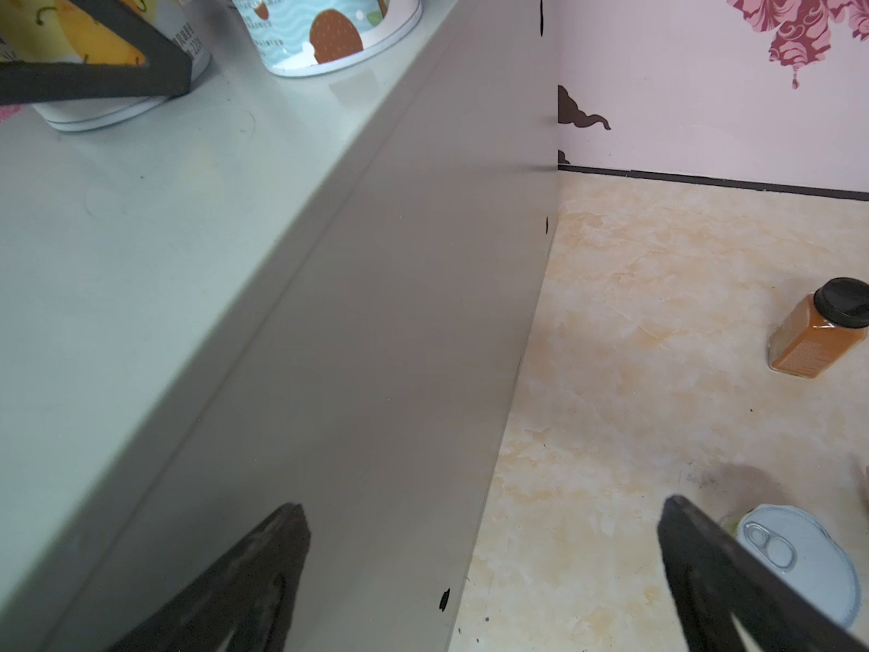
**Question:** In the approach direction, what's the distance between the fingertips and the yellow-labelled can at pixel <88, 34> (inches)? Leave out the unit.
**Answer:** 4.1

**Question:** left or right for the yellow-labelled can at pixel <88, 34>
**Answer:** left

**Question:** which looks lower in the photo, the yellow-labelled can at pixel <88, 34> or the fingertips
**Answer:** the fingertips

